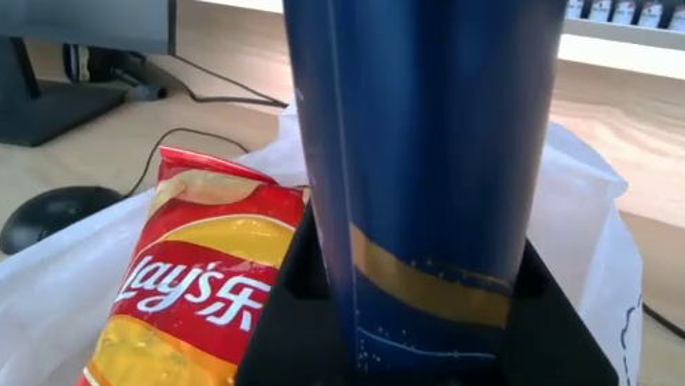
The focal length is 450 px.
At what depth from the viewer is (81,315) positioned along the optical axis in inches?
8.85

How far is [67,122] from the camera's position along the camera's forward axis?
0.54 m

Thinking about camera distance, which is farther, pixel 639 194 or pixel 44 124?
pixel 44 124

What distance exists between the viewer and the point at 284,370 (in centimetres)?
6.7

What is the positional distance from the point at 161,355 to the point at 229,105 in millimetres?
541

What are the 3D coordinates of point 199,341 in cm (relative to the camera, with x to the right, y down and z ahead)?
(-4.1, 4.3, 13.3)

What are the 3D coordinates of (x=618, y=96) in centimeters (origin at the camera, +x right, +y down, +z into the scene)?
(25.5, -8.9, 39.6)

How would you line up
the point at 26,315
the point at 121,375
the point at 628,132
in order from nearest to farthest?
the point at 121,375
the point at 26,315
the point at 628,132

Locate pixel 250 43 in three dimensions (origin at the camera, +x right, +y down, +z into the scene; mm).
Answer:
(-118, -193, 579)

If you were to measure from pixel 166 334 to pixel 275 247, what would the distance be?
42 millimetres

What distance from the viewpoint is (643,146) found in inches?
15.90

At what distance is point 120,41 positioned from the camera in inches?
19.32

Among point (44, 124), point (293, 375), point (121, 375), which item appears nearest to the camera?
point (293, 375)

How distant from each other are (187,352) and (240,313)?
0.058ft

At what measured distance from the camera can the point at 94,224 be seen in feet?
0.74

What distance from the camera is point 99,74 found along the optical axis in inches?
26.87

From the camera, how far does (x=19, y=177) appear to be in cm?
44.7

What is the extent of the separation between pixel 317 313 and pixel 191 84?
0.65 meters

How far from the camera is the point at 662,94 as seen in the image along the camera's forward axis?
1.244ft

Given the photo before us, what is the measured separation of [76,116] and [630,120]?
609 mm

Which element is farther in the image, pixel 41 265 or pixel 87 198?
pixel 87 198

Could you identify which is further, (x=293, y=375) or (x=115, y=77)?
(x=115, y=77)

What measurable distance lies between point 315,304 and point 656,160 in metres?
0.44
